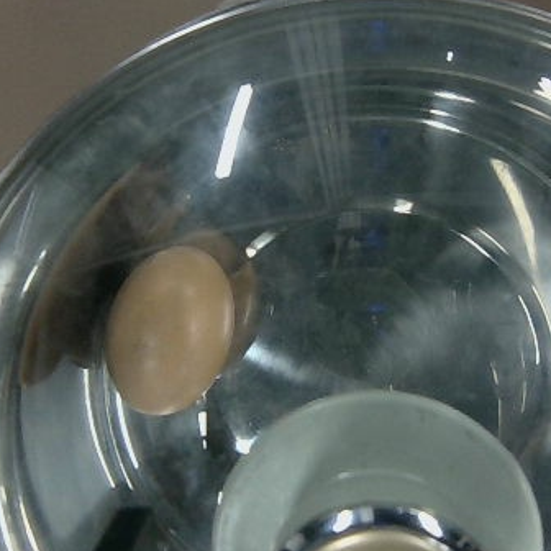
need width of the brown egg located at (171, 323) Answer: About 4.1 centimetres
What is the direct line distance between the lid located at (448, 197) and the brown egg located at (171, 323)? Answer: About 10.6 centimetres
